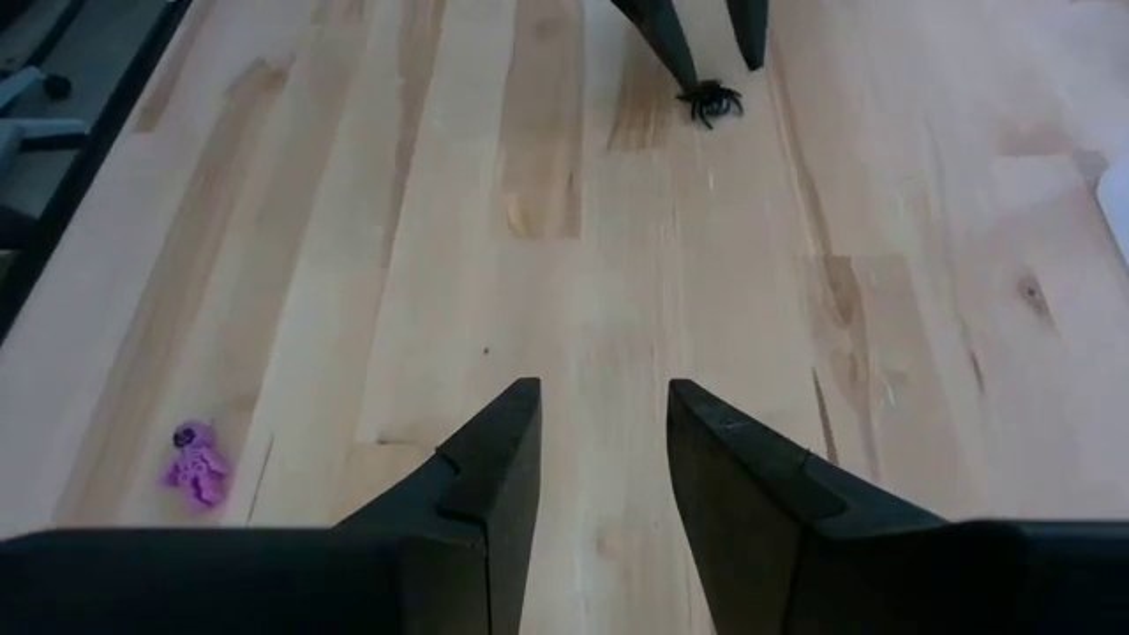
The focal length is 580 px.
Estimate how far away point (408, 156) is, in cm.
29.2
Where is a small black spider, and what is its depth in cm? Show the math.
Position in the image: (711, 99)
Endpoints: (692, 115), (735, 90)
Apparent size = √((735 - 692)² + (115 - 90)²) = 50 px
True size ≈ 2.5 cm
Distance from the camera = focal length · true size / apparent size = 580 · 2.5 / 50 = 29.0 cm
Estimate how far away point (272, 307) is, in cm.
25.7
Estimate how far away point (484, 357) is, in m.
0.231
